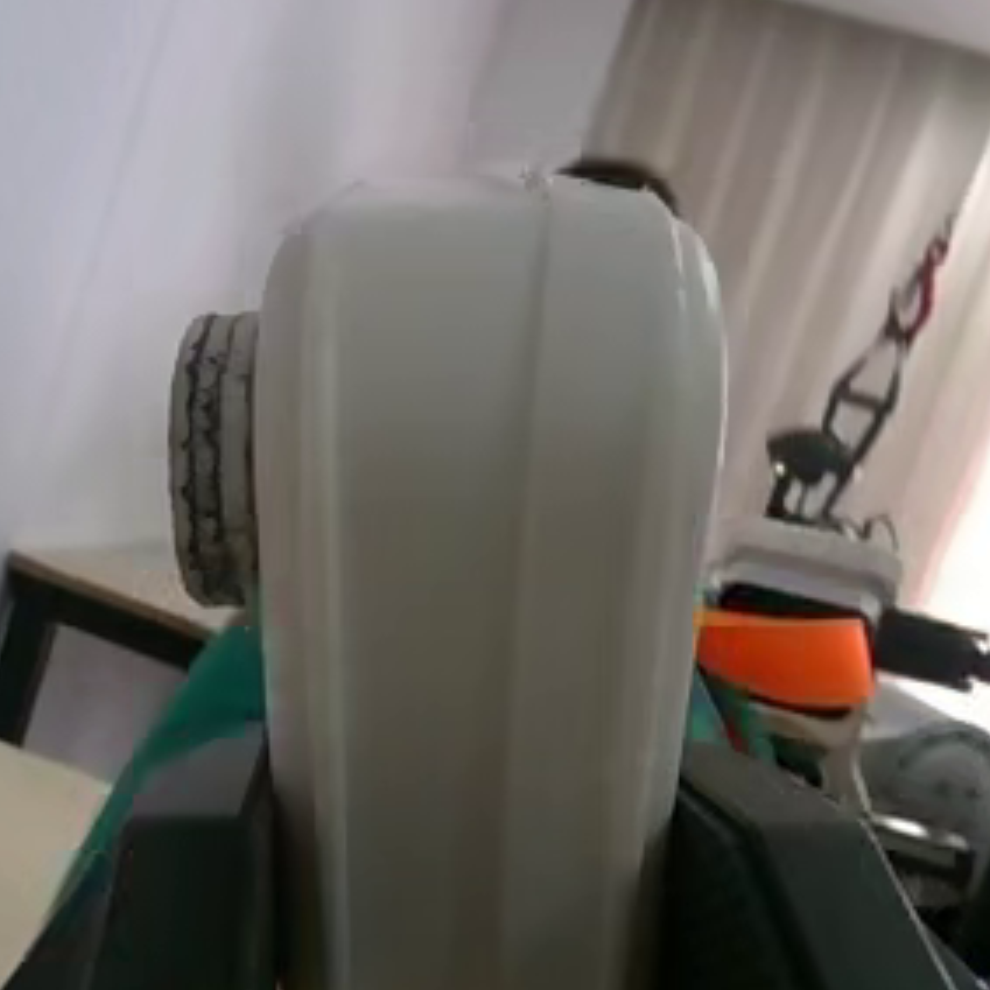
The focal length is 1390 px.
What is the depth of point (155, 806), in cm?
8.5
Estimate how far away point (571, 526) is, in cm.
7.8
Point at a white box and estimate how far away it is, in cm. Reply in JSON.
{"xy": [477, 722], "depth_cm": 8.1}
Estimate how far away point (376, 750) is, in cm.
8.2
